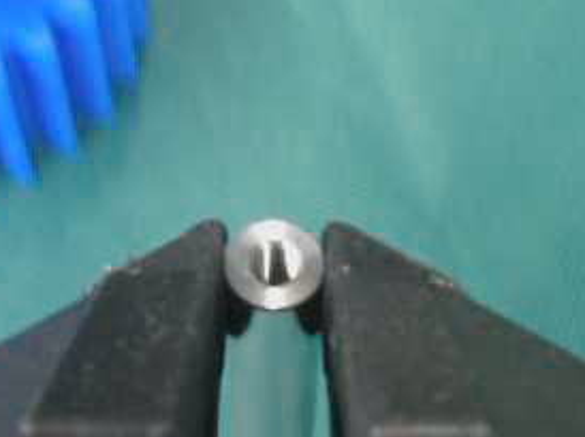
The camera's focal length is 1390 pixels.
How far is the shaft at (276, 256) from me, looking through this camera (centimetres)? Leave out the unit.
14.3
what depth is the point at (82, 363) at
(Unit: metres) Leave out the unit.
0.108
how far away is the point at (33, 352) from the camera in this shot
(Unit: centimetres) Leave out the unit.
10.9
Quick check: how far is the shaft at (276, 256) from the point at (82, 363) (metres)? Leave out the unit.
0.039
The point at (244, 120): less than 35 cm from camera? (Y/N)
Y.
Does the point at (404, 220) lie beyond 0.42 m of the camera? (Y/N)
N.
